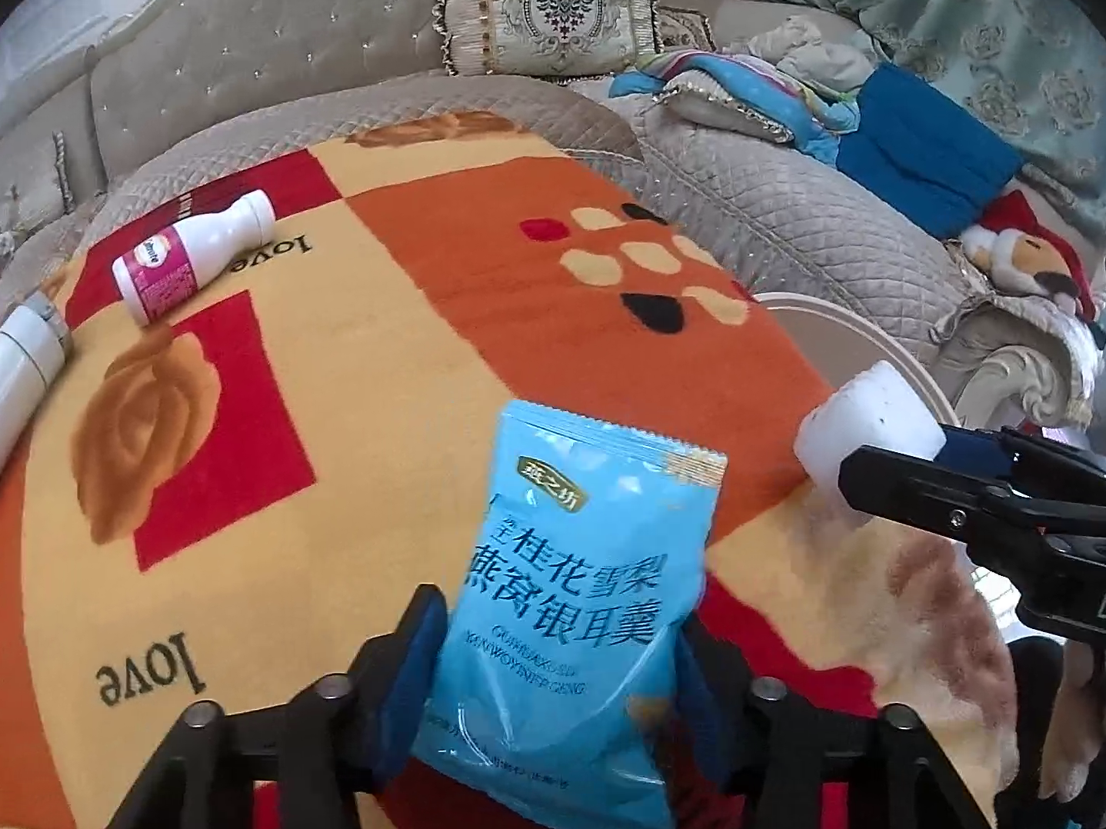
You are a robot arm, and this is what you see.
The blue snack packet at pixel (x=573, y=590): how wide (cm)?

5 cm

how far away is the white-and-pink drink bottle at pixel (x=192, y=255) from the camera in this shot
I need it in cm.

19 cm

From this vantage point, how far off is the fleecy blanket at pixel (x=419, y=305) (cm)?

21 cm

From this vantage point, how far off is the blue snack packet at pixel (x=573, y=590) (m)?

0.11 m

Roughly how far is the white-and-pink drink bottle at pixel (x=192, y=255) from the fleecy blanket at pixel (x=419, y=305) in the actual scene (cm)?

15 cm

